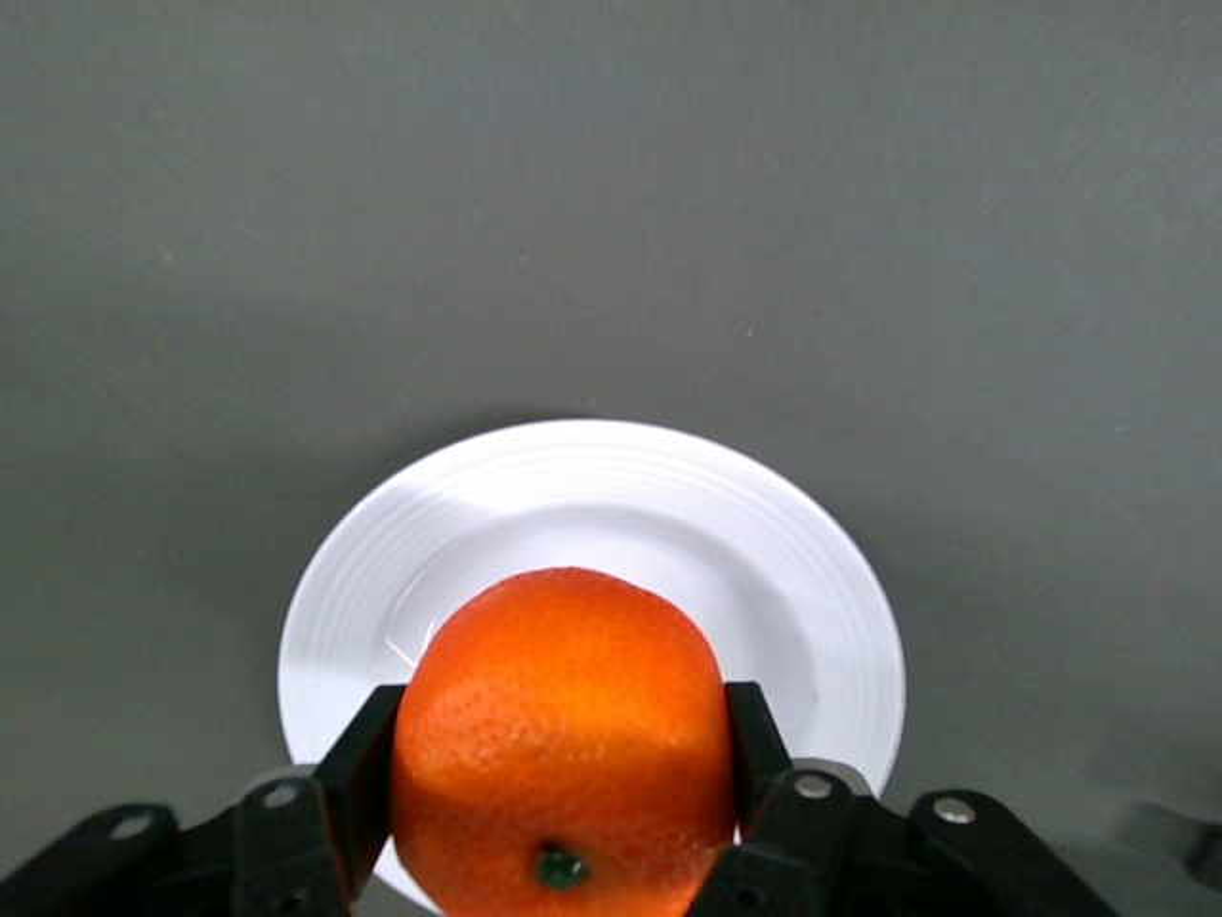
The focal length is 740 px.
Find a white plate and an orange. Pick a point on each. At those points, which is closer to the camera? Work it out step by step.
White plate: pixel (669, 511), depth ≈ 24.5 cm
Orange: pixel (562, 765), depth ≈ 12.2 cm
Compare the depths: 12.2 < 24.5
Closer: orange
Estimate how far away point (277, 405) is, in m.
0.263
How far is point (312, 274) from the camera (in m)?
0.249
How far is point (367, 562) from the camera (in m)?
0.246
